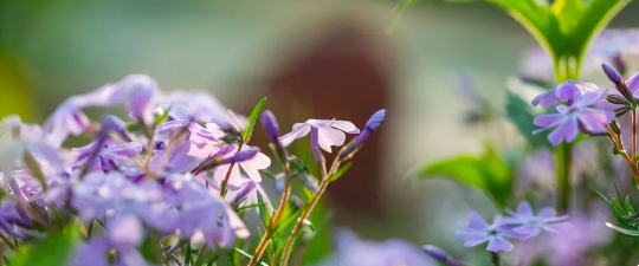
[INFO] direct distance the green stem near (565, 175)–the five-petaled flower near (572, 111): 10 centimeters
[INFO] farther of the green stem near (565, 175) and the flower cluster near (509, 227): the green stem
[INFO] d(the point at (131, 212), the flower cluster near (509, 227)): 13 centimeters
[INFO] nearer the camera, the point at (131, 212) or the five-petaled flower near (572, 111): the point at (131, 212)
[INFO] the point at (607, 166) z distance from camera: 48 centimeters
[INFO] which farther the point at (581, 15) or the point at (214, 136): the point at (581, 15)
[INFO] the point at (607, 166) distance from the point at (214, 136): 19 centimeters
